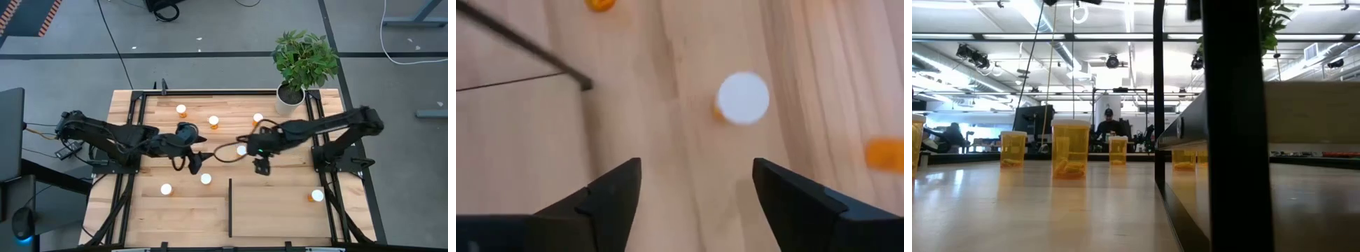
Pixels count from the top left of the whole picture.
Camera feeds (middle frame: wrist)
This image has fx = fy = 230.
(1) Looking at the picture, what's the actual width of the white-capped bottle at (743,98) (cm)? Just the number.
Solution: 5
